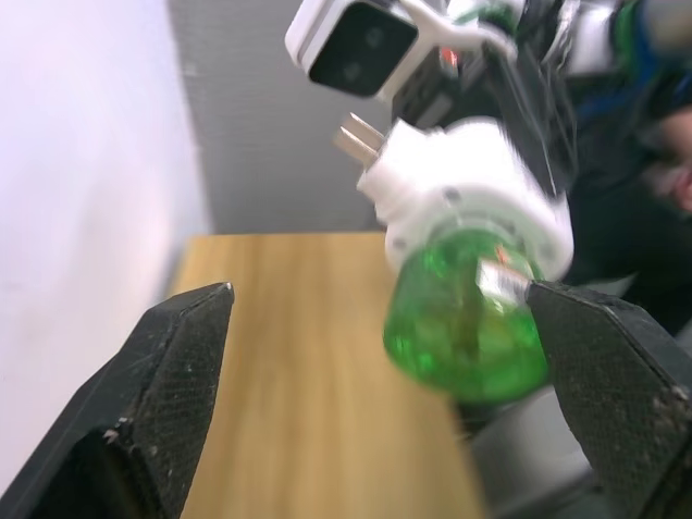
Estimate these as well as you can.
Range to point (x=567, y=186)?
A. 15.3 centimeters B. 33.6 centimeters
A
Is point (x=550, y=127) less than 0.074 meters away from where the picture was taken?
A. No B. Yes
A
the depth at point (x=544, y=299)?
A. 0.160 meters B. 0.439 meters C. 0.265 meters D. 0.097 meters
D
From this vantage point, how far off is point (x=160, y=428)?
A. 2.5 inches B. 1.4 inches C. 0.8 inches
A
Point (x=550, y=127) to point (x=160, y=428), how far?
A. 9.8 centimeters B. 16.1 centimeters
B
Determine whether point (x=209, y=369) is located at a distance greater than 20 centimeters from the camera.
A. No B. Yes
A
